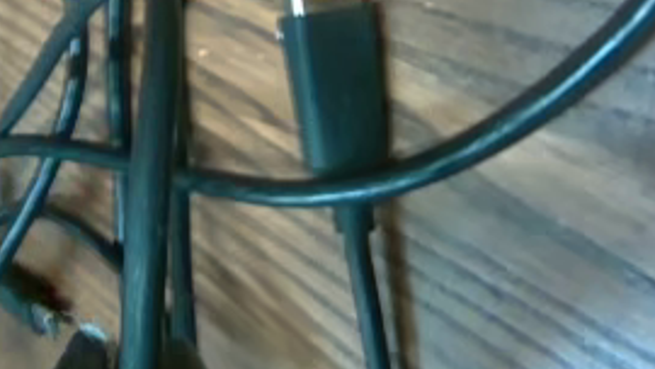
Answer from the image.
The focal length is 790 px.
Pick the farther one: pixel 479,365 or pixel 93,307. Answer in JSON. -> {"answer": "pixel 93,307"}
Depth reading at pixel 602,149 in inches? Answer in JSON. -> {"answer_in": 4.7}
What's the depth of pixel 549,23 in this frame in inches? Answer in JSON. -> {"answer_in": 4.7}
Distance of pixel 69,25 from the lens in inches? Answer in JSON. -> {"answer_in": 5.8}
Distance of pixel 311,336 from the lens in inches? Answer in JSON. -> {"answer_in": 6.2}
How much distance separates the camera from pixel 561,360 in inches? Answer in JSON. -> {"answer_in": 5.1}
